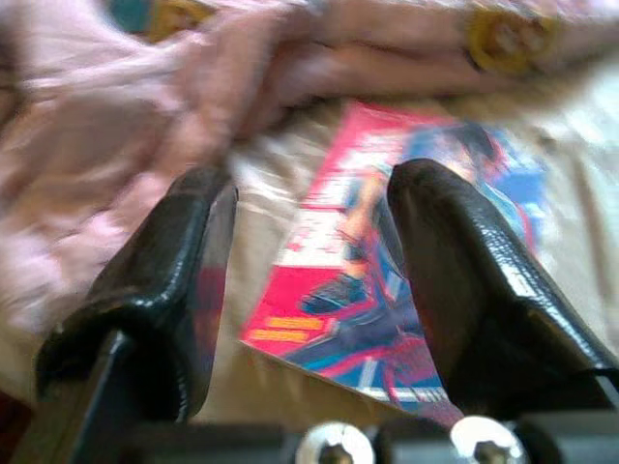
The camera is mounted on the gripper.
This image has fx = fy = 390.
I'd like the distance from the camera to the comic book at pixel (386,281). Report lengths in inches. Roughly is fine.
Around 9 inches.
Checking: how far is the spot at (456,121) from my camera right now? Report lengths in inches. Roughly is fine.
Around 11 inches.
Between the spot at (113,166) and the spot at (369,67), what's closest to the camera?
The spot at (113,166).
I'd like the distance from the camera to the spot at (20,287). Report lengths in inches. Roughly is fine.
Around 9 inches.
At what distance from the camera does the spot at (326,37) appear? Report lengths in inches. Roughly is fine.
Around 11 inches.
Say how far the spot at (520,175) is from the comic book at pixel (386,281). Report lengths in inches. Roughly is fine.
Around 5 inches.
